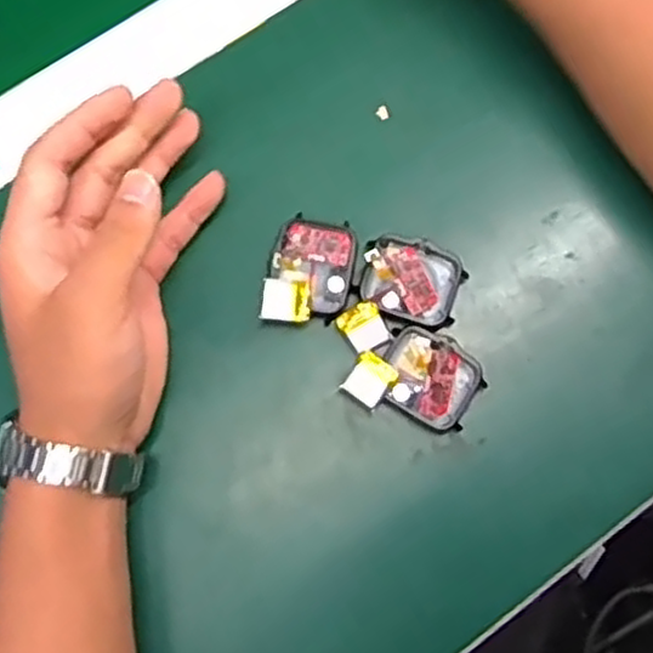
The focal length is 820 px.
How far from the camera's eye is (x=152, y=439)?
1.197 feet

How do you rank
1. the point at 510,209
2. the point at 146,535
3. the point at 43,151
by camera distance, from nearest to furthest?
1. the point at 43,151
2. the point at 146,535
3. the point at 510,209

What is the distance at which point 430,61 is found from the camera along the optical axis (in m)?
0.398

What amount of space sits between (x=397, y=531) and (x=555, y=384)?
9.9cm

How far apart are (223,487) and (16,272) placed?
128mm

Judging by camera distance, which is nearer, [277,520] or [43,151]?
[43,151]

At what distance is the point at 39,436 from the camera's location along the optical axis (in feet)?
1.037

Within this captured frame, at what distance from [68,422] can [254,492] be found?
0.093m

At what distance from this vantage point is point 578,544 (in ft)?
1.178

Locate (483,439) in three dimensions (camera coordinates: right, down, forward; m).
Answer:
(0.071, 0.051, 0.371)

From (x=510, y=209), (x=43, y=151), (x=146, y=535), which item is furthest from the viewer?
(x=510, y=209)

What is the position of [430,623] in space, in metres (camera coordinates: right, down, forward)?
(0.046, 0.130, 0.362)

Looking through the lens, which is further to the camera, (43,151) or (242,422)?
(242,422)

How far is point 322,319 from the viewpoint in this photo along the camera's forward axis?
380 millimetres

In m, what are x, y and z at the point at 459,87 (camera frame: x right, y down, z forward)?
(0.066, -0.118, 0.397)

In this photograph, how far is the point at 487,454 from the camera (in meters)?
0.370

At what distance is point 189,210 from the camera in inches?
14.71

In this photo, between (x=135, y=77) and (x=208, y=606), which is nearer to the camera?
(x=208, y=606)

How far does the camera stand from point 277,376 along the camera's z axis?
377 mm

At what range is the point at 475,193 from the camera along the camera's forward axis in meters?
0.397

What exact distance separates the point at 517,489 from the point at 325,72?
220 millimetres

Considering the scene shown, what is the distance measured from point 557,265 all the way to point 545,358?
0.046m

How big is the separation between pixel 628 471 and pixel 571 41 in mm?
197
